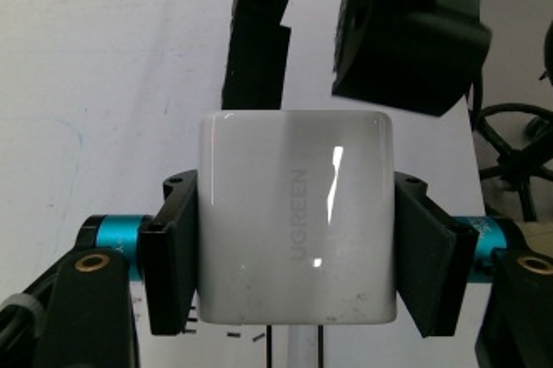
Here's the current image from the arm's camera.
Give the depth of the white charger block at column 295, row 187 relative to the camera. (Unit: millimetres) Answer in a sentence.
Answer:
From the lens, the white charger block at column 295, row 187 is about 89 millimetres away.
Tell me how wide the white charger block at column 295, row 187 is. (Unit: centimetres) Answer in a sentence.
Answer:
To fit around the white charger block at column 295, row 187, the fingers should spread 4.8 centimetres.
